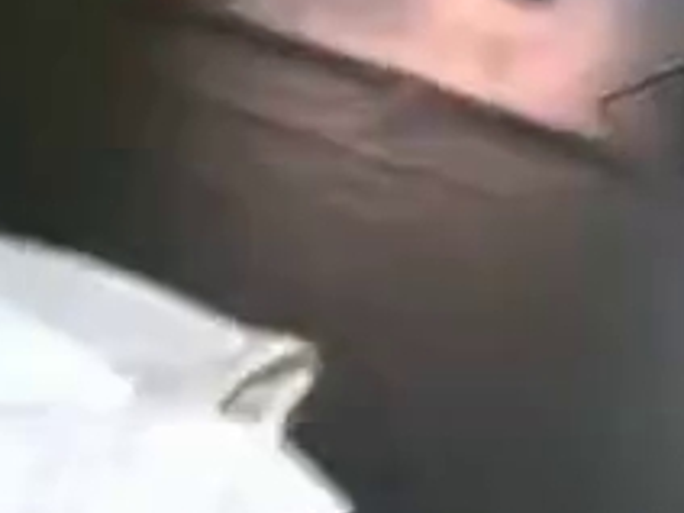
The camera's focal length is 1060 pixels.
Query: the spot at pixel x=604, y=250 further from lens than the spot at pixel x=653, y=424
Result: Yes
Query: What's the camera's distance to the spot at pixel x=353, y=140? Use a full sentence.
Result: Seen from the camera, the spot at pixel x=353, y=140 lies at a depth of 0.468m.
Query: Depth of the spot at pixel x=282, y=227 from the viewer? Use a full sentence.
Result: From the lens, the spot at pixel x=282, y=227 is about 0.385m away.
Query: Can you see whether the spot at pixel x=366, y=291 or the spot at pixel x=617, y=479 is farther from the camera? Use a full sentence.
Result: Between the spot at pixel x=366, y=291 and the spot at pixel x=617, y=479, the more distant from the lens is the spot at pixel x=366, y=291.
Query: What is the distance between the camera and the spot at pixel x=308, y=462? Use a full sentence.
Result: Seen from the camera, the spot at pixel x=308, y=462 lies at a depth of 0.275m.
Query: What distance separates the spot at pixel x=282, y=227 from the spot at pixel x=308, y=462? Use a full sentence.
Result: The Euclidean distance from the spot at pixel x=282, y=227 to the spot at pixel x=308, y=462 measures 0.128m.
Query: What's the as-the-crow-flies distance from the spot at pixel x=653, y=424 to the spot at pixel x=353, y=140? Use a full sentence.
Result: Going straight from the spot at pixel x=653, y=424 to the spot at pixel x=353, y=140 covers 0.202m.
